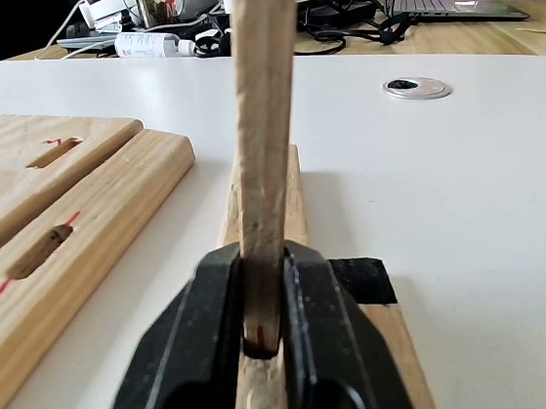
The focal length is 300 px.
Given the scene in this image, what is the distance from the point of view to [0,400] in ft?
0.320

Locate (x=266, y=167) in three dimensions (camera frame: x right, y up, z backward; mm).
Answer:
(-2, 9, -71)

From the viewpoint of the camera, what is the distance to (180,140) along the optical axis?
22.3 cm

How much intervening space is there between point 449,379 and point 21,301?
0.171 metres

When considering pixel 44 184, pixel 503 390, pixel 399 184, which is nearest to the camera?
pixel 503 390

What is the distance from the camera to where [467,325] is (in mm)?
127

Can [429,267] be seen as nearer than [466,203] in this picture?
Yes

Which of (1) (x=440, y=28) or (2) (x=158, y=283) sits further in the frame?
(1) (x=440, y=28)

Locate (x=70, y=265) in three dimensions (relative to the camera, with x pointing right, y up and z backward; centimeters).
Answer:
(-9.1, -2.8, -12.9)

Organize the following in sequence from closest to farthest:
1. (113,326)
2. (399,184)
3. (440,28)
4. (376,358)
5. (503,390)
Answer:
(376,358) → (503,390) → (113,326) → (399,184) → (440,28)

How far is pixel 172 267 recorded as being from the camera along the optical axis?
16.0 cm

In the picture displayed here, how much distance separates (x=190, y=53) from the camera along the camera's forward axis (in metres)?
0.536

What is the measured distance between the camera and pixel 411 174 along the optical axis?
0.218 metres

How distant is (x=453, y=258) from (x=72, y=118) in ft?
0.948

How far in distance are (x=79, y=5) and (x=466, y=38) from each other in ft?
2.490

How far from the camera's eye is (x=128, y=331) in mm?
130

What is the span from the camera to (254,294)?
0.082 metres

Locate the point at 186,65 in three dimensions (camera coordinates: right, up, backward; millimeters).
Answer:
(-140, 221, -491)

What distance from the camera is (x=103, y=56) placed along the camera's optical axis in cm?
59.6

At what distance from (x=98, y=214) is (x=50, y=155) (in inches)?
3.29

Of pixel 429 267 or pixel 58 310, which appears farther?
pixel 429 267

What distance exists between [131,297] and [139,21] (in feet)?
2.237
